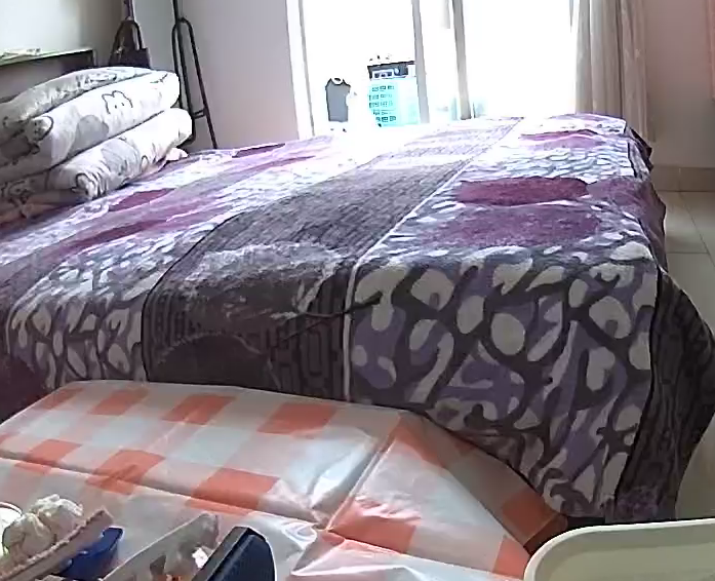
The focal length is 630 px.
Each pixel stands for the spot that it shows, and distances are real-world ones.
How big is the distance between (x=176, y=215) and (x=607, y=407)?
880 mm

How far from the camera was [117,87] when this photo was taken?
1.92 m

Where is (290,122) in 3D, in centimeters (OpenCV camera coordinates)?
(-32.8, -75.3, 281.1)

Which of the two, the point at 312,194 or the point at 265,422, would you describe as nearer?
the point at 265,422

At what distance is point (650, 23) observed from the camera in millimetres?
2107

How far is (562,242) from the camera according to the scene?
589mm

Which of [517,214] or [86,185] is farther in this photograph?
[86,185]

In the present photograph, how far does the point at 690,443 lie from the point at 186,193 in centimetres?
119.2

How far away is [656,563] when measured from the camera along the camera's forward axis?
0.33 meters

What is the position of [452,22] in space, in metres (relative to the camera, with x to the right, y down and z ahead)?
(0.343, -1.138, 2.498)

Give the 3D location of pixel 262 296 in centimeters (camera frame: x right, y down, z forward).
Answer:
(-9.8, 0.4, 64.4)

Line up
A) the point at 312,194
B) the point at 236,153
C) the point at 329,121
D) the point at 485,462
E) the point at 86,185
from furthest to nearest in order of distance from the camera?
the point at 329,121, the point at 236,153, the point at 86,185, the point at 312,194, the point at 485,462

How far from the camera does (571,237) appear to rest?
60.1cm

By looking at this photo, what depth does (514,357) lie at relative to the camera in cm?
52.3

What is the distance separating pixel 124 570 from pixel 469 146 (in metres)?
1.18

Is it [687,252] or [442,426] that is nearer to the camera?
[442,426]

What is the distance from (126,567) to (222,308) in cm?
36.6

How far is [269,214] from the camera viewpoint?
0.88 m

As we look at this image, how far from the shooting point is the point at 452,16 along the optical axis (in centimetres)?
248.9

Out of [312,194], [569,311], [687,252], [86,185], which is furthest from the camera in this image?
[86,185]

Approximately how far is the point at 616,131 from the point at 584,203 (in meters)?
0.85

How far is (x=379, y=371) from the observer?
0.58 metres

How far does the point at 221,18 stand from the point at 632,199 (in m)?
2.54
